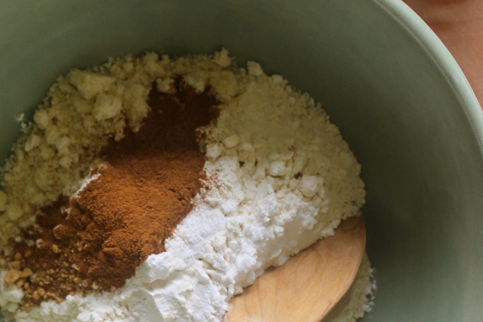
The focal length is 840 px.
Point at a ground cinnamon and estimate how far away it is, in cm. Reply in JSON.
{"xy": [121, 204], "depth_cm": 34.4}
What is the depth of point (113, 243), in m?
0.339
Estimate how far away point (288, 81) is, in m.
0.377
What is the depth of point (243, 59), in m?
0.379
